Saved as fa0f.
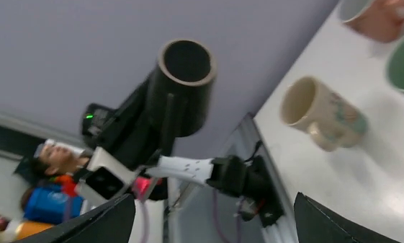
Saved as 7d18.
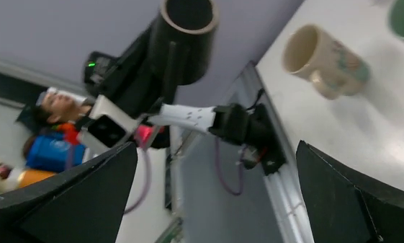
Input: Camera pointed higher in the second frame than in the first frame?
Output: No
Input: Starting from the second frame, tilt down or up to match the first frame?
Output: Up
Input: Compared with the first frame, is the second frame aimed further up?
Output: No
